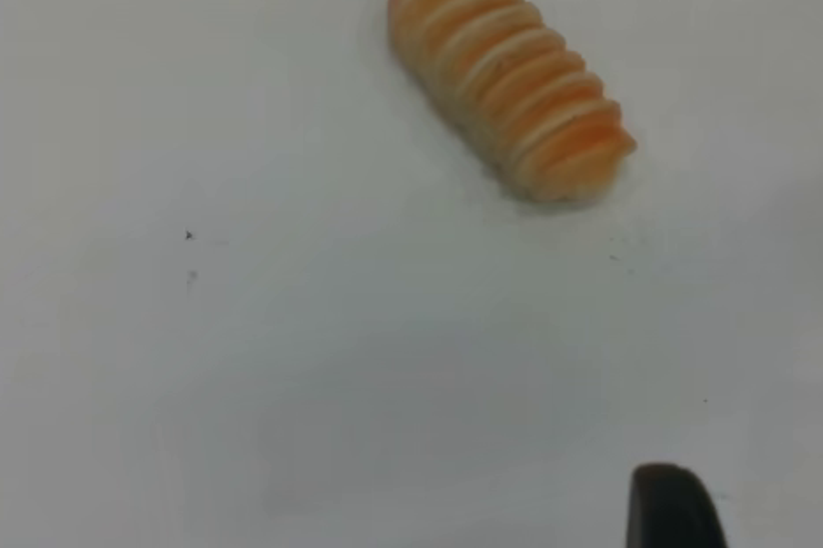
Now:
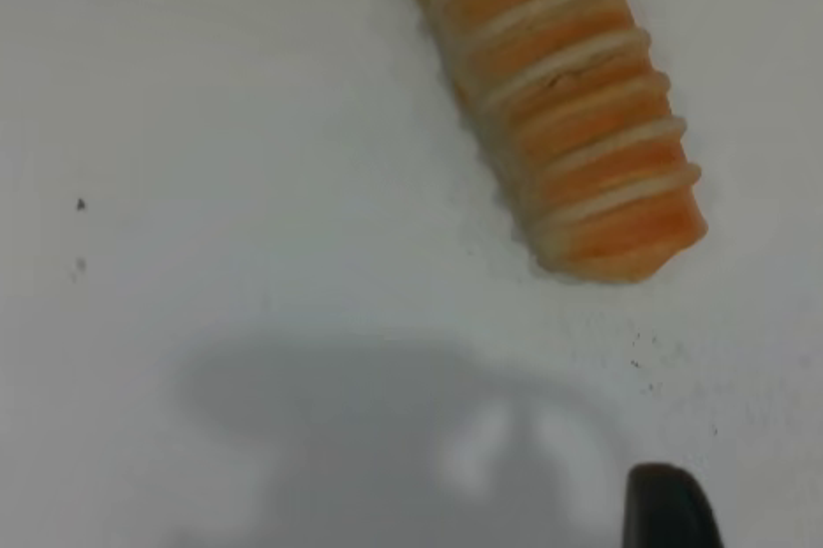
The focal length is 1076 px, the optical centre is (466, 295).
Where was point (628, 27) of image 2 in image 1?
[543, 27]
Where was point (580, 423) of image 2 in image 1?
[585, 307]
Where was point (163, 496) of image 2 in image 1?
[289, 410]
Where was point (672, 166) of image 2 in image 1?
[594, 98]
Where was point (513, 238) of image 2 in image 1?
[506, 200]
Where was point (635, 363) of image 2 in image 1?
[616, 261]
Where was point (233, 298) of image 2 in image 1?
[316, 276]
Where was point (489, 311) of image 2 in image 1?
[500, 249]
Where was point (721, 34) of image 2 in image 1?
[620, 53]
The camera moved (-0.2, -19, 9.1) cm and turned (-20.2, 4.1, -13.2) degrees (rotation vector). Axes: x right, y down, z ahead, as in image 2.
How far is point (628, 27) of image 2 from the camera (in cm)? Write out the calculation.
Match in image 1: (543, 27)
Lens distortion: small
Without the rotation = (543, 27) rotated by (20.2, -4.1, 13.2) degrees = (590, -408)
Disparity in y = -408 - 27 = -435 px
Pixels from centre = -408 - 295 = -703 px
Depth = (focal length * move down - pixels from centre * move ahead) / disparity = (1076 * (-19) - (-703) * 9.1) / (-435) = (-20444 - (-6397.3)) / (-435) = -14046.7 / (-435) = 32.3 cm
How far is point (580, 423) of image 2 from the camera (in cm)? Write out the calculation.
Match in image 1: (585, 307)
Lens distortion: small
Without the rotation = (585, 307) rotated by (20.2, -4.1, 13.2) degrees = (551, -63)
Disparity in y = -63 - 423 = -486 px
Pixels from centre = -63 - 295 = -358 px
Depth = (focal length * move down - pixels from centre * move ahead) / disparity = (1076 * (-19) - (-358) * 9.1) / (-486) = (-20444 - (-3257.8)) / (-486) = -17186.2 / (-486) = 35.4 cm
